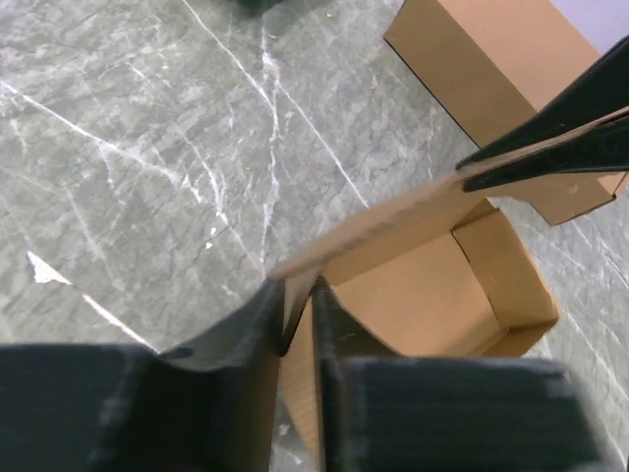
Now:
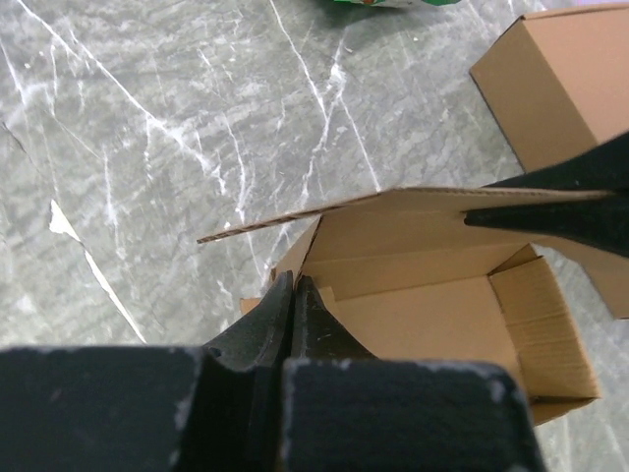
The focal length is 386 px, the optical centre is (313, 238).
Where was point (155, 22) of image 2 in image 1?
[72, 42]
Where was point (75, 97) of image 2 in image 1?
[13, 139]
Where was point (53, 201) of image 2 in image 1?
[29, 251]
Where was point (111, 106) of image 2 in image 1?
[56, 140]
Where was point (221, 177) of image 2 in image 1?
[192, 186]
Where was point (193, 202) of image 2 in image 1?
[173, 216]
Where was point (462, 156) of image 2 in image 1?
[399, 116]
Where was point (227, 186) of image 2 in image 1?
[201, 193]
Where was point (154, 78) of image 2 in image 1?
[92, 101]
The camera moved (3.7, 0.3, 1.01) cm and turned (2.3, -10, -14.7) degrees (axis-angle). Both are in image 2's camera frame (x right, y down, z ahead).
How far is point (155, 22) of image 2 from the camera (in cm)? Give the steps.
In image 1: (72, 42)
Lens distortion: small
With the camera's turn undone = (72, 42) rotated by (-2.3, 10, 14.7) degrees = (209, 33)
Disparity in x = 209 - 155 = 54 px
Pixels from centre = 209 - 313 = -104 px
Depth = (focal length * move right - pixels from centre * move ahead) / disparity = (386 * 3.7 - (-104) * 1.01) / 54 = (1428.2 - (-105.04)) / 54 = 1533.24 / 54 = 28.4 cm
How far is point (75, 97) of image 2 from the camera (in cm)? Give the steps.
In image 1: (13, 139)
Lens distortion: small
With the camera's turn undone = (13, 139) rotated by (-2.3, 10, 14.7) degrees = (139, 108)
Disparity in x = 139 - 75 = 64 px
Pixels from centre = 139 - 313 = -174 px
Depth = (focal length * move right - pixels from centre * move ahead) / disparity = (386 * 3.7 - (-174) * 1.01) / 64 = (1428.2 - (-175.74)) / 64 = 1603.94 / 64 = 25.1 cm
